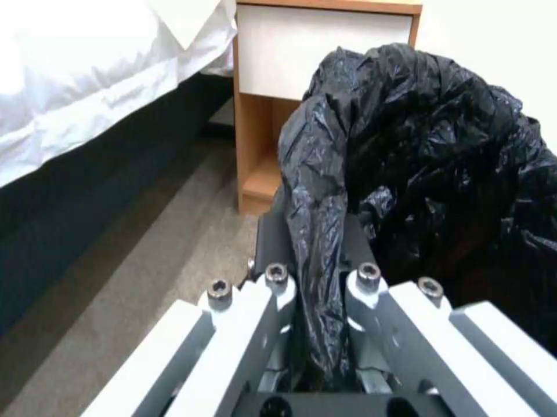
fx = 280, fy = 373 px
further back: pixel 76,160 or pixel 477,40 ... pixel 477,40
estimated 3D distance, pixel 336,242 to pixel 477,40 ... 104 centimeters
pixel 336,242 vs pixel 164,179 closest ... pixel 336,242
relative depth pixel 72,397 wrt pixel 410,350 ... 41 centimeters
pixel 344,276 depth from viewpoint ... 10 centimeters
